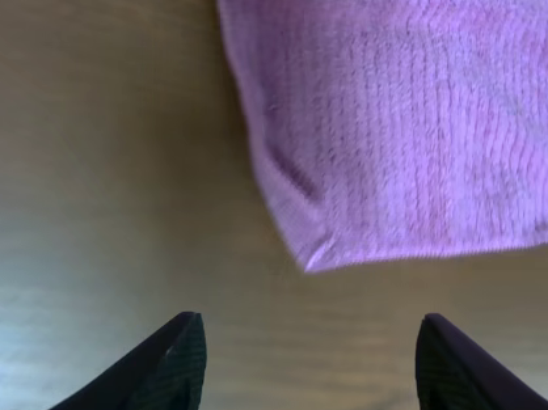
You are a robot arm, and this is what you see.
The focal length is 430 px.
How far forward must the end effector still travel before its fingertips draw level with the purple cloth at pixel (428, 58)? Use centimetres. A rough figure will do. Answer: The purple cloth at pixel (428, 58): 18 centimetres.
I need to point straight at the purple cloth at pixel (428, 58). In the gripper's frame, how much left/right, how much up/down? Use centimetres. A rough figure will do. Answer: Go 7 centimetres right and 3 centimetres up.
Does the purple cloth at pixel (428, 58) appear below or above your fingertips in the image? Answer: The purple cloth at pixel (428, 58) appears above the fingertips in the image.
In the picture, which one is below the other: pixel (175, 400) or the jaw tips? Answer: Pixel (175, 400) appears below the jaw tips in the picture.
